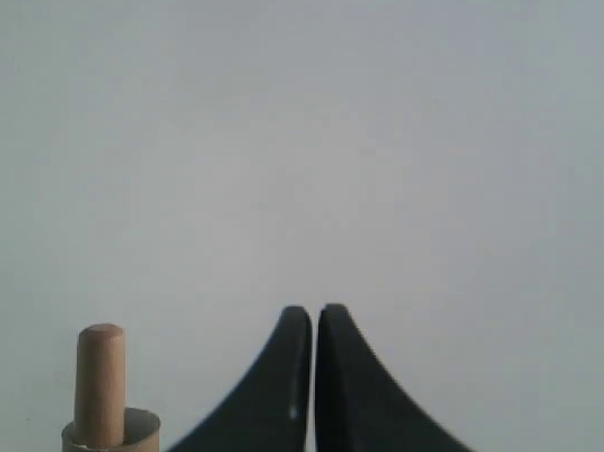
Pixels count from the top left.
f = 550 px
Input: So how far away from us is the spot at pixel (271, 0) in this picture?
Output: 610 millimetres
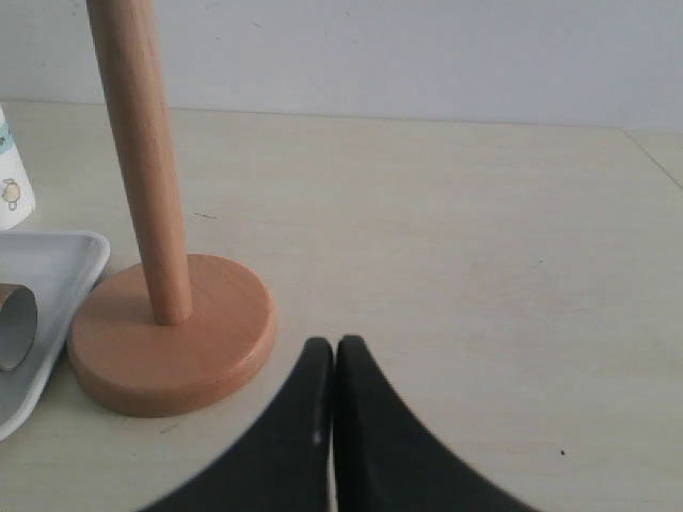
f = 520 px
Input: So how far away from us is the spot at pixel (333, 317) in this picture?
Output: 376 millimetres
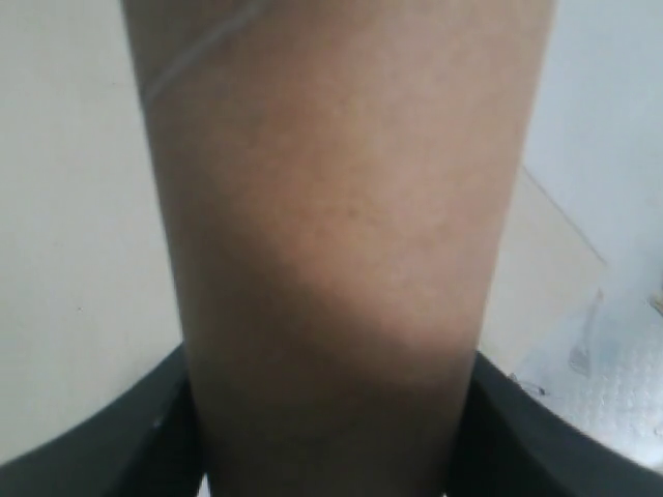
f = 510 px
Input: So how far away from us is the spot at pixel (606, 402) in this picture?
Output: 241 millimetres
